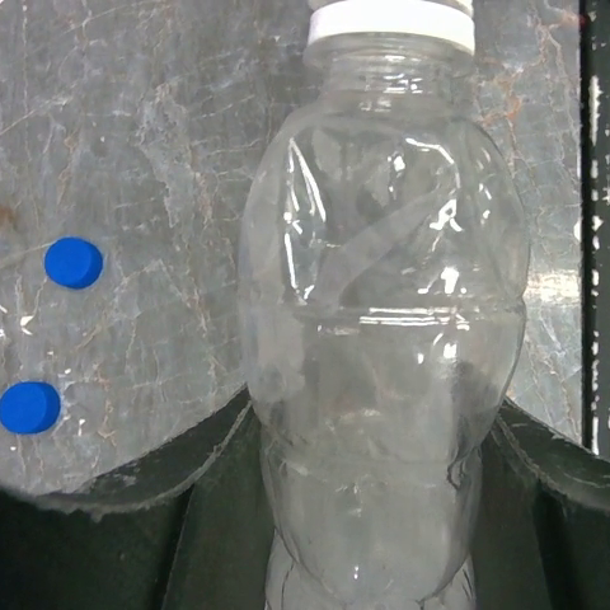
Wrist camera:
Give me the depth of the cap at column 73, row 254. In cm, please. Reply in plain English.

Close to 32.2 centimeters.

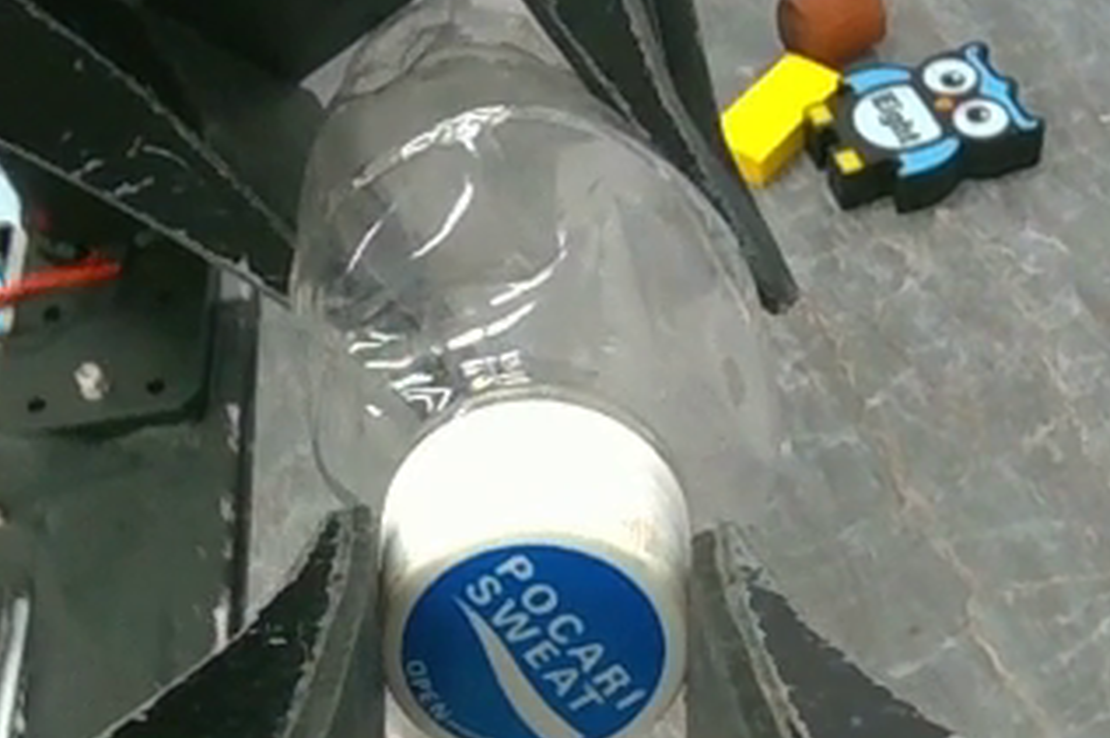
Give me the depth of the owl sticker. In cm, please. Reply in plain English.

Close to 49.6 centimeters.

